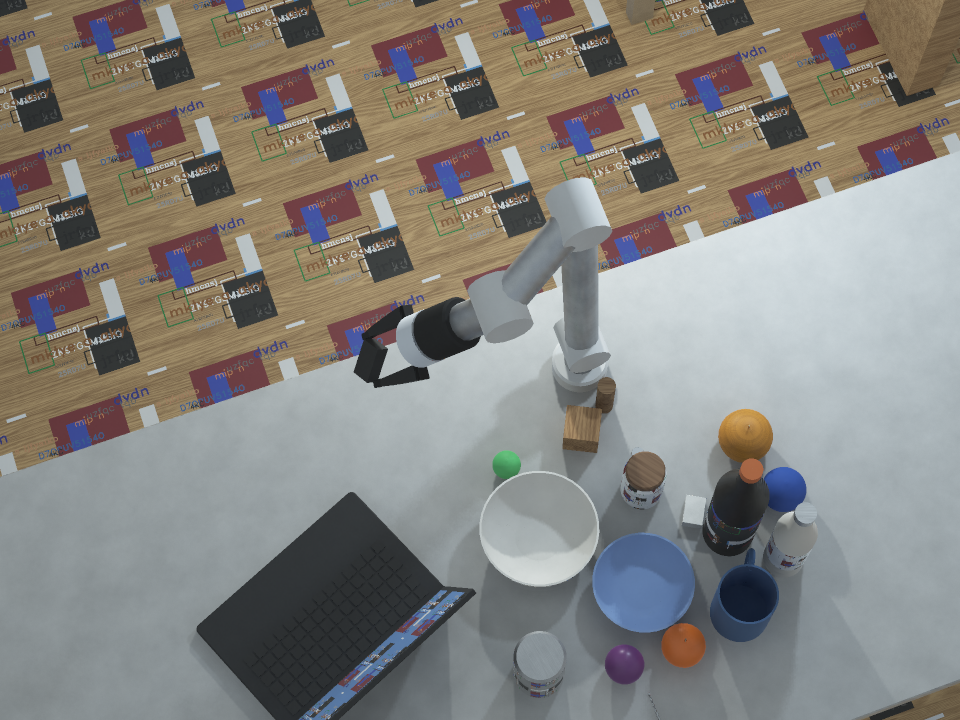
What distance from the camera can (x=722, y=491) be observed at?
2.637 meters

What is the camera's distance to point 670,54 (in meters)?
3.927

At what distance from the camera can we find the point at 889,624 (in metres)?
2.774

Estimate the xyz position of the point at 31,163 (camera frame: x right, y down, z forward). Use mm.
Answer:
(-906, -397, 3858)

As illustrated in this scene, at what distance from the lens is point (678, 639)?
271.3 centimetres

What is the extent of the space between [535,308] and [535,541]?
375 millimetres

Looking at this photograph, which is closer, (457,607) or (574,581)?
(457,607)

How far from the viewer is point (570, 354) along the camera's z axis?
2.800 meters

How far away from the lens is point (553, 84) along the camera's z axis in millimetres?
3906

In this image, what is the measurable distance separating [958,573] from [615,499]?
51.3 cm

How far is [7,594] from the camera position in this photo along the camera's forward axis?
281.0 centimetres

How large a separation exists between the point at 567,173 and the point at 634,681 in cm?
139.0

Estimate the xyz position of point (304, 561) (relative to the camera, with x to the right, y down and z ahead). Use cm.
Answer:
(-25.8, 29.6, 280.9)

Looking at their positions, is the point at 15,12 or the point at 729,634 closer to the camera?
the point at 729,634

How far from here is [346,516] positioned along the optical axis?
283.3 centimetres

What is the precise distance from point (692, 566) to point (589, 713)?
0.874 feet

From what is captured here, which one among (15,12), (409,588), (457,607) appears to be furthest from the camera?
(15,12)
